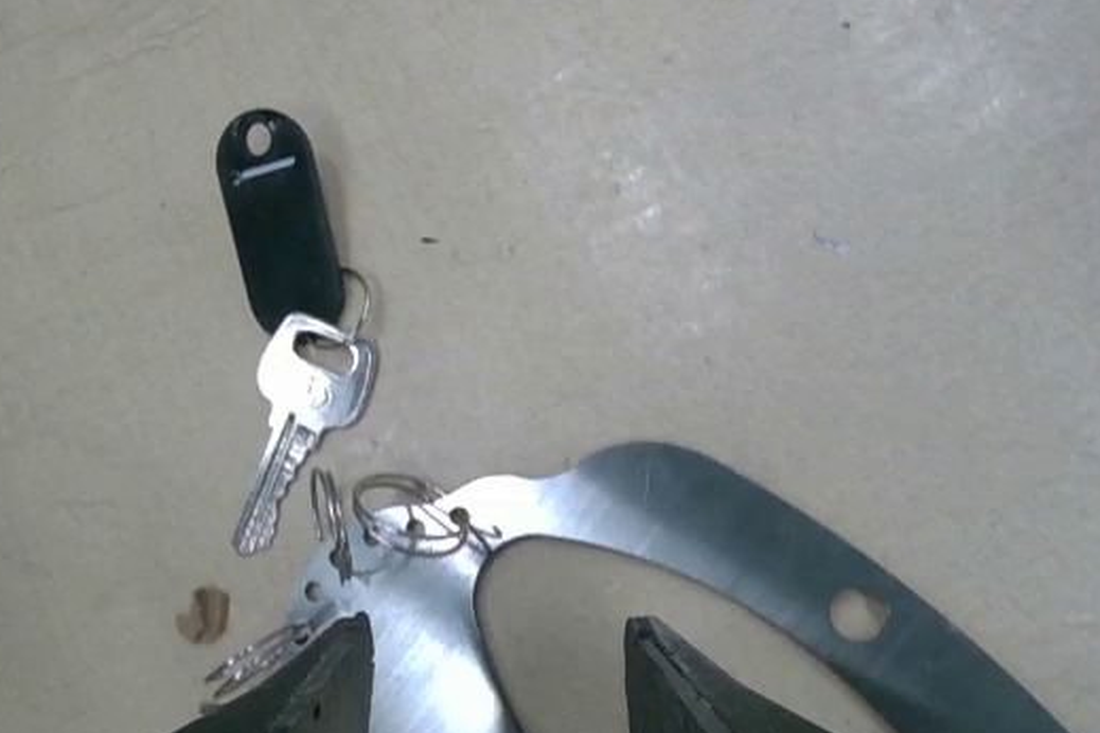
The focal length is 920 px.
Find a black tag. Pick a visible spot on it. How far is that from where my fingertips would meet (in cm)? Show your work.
Where the fingertips would meet: at (498, 616), depth: about 14.8 cm
Black tag: at (285, 244), depth: about 19.1 cm
Forward = object depth - fingertip depth = 19.1 - 14.8 = 4.3 cm
Right of the fingertips: about -4.5 cm
Down from the fingertips: about -6.9 cm
Total distance = sqrt(forward^2 + right^2 + down^2) = sqrt(4.3^2 + (-4.5)^2 + (-6.9)^2) = 9.3 cm
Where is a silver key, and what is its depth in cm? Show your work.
Position in the image: (316, 399)
Edge pixels: (256, 552), (332, 325)
Apparent size = sqrt((332 - 256)^2 + (552 - 325)^2) = 239 px
Actual size: about 5.1 cm
Depth = focal length * actual size / apparent size = 920 * 5.1 / 239 = 19.6 cm
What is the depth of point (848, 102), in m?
0.165
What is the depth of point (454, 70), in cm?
19.0
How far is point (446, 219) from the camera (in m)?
0.188
